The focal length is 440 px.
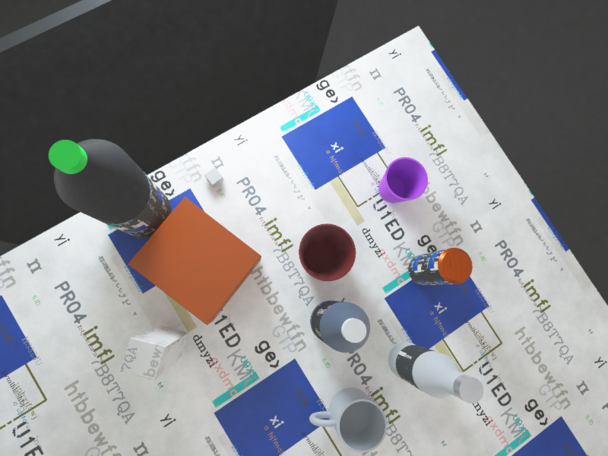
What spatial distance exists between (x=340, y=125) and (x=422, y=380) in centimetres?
45.0

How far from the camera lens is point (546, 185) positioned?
5.047 feet

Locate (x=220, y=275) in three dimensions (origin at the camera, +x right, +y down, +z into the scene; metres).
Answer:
(-0.123, 0.069, 0.637)

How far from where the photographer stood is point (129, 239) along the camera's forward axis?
721 mm

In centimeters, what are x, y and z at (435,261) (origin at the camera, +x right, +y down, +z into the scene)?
(19.5, 5.0, 64.5)

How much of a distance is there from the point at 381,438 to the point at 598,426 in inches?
16.45

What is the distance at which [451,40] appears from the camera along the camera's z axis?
158.1 cm

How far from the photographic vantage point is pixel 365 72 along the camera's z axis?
0.81 metres

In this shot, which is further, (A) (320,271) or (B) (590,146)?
(B) (590,146)

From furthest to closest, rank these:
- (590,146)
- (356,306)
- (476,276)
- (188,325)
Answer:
(590,146)
(476,276)
(188,325)
(356,306)

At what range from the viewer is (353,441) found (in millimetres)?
671

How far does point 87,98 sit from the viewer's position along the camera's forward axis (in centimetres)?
85.4

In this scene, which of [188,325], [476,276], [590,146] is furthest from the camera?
[590,146]

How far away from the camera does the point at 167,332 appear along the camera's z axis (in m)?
0.65

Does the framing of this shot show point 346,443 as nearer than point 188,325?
Yes

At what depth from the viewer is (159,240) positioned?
2.083 feet

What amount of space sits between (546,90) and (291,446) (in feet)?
5.02

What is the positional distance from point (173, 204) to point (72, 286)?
0.670 ft

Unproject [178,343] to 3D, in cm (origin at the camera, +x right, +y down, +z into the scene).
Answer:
(-18.2, 16.7, 63.5)

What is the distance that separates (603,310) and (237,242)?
671 mm

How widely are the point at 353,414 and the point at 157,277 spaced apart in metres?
0.39

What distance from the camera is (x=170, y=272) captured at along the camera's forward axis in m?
0.63

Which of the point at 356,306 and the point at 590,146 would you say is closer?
the point at 356,306
